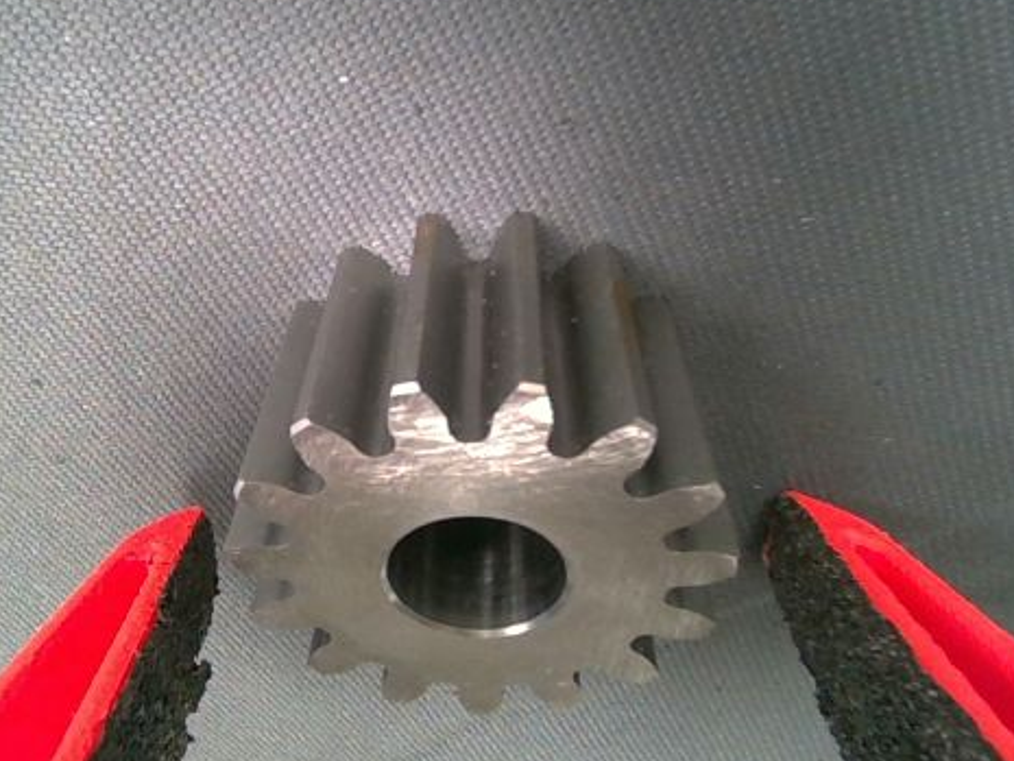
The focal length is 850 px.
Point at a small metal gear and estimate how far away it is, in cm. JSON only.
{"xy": [480, 496], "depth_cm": 6.8}
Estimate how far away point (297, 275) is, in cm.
7.9
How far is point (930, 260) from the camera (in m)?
0.073
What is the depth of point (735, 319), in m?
0.078
